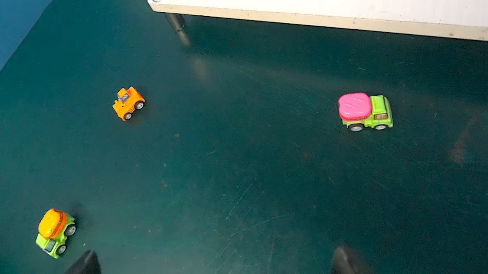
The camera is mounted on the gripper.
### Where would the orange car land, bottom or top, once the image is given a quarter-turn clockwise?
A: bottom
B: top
B

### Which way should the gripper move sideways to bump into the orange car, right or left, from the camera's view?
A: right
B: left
B

